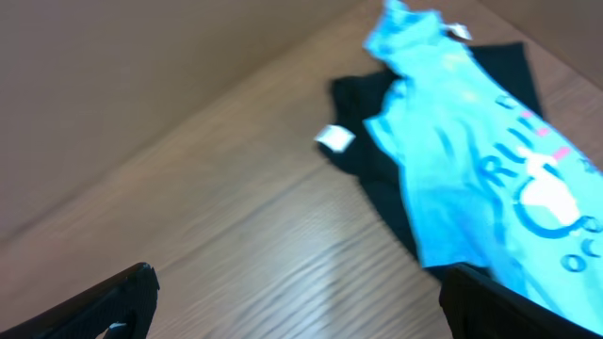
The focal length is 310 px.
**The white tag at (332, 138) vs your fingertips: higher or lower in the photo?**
The white tag at (332, 138) is higher in the photo.

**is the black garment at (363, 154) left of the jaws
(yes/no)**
no

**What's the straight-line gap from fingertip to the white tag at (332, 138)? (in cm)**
It measures 26.6 cm.

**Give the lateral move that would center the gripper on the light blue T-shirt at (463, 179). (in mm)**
It comes to 163 mm right.

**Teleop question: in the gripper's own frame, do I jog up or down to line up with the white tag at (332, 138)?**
Move the gripper down.

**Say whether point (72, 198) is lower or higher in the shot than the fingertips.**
Point (72, 198) is higher in the shot.

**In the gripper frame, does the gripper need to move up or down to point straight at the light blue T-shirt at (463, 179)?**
Move the gripper down.

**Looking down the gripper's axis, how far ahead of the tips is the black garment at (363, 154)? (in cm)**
About 24.4 cm, forward only.

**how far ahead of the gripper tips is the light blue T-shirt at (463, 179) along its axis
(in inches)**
Around 7.9 in forward.

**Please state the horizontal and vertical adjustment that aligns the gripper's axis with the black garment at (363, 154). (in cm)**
You'd move 7.0 cm right and 5.6 cm down.

